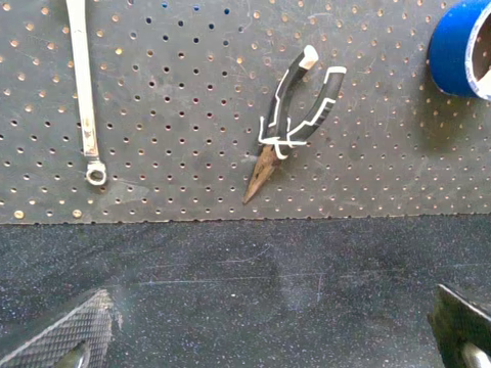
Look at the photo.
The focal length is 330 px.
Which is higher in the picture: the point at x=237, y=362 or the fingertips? the fingertips
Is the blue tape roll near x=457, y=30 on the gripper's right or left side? right
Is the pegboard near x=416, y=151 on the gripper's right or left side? right
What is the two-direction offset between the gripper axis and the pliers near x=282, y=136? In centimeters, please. 0.3 cm to the right, then 2.8 cm down
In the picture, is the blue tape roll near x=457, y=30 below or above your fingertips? above
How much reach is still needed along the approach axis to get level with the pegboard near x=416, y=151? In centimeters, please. 29.6 cm
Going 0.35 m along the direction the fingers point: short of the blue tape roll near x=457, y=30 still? nope
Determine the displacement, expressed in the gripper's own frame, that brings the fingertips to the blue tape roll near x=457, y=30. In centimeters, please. 15.9 cm to the right, then 6.7 cm up, then 27.0 cm forward
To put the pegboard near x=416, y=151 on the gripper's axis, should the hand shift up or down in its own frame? down
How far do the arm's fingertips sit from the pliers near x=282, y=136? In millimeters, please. 241 mm
